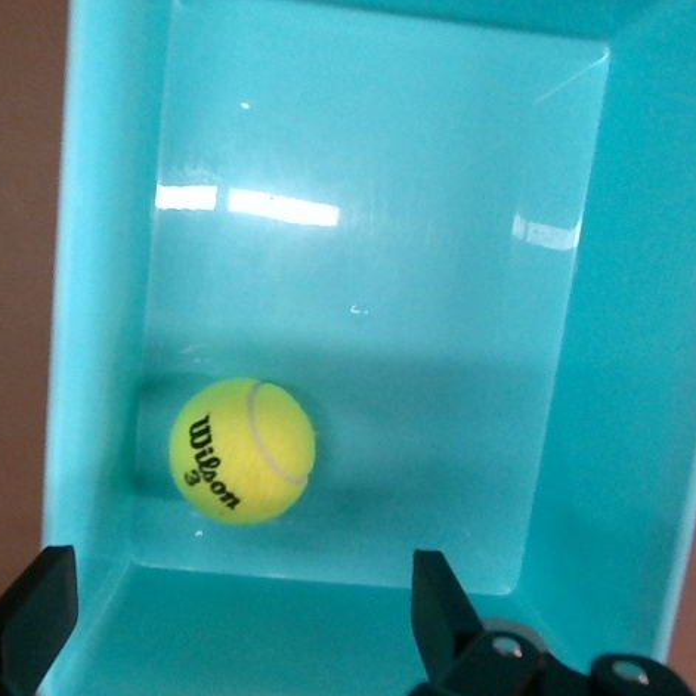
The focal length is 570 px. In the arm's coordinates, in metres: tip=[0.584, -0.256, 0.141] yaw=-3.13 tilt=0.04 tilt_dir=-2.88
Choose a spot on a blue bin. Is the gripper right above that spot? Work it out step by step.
Blue bin: at (452, 219)
Going straight down, the gripper lands at: (252, 482)
Offset right in the picture: about 0.101 m
Offset up in the picture: about 0.114 m
Picture right, in the arm's axes = (cos(yaw), sin(yaw)) = (cos(-3.13), sin(-3.13)) = (-1.000, -0.012)
Picture up, in the arm's axes = (-sin(yaw), cos(yaw)) = (0.012, -1.000)
Move = offset right * picture right + offset up * picture up = 0.101 * (-1.000, -0.012) + 0.114 * (0.012, -1.000) = (-0.100, -0.115) m
Goal = tip + move = (0.584, -0.256) + (-0.100, -0.115) = (0.484, -0.371) m
Distance to move = sqrt((-0.100)^2 + (-0.115)^2) = 0.152 m
Lined up (within 0.02 m)? 0.152 >= 0.02, so no
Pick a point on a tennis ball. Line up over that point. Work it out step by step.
Tennis ball: at (243, 449)
Going straight down, the gripper lands at: (252, 482)
Offset right in the picture: about -0.004 m
Offset up in the picture: about 0.012 m
Picture right, in the arm's axes = (cos(yaw), sin(yaw)) = (cos(-3.13), sin(-3.13)) = (-1.000, -0.012)
Picture up, in the arm's axes = (-sin(yaw), cos(yaw)) = (0.012, -1.000)
Move = offset right * picture right + offset up * picture up = -0.004 * (-1.000, -0.012) + 0.012 * (0.012, -1.000) = (0.004, -0.012) m
Goal = tip + move = (0.584, -0.256) + (0.004, -0.012) = (0.588, -0.268) m
Distance to move = sqrt(0.004^2 + (-0.012)^2) = 0.013 m
Lined up already (within 0.02 m)? 0.013 < 0.02, so yes
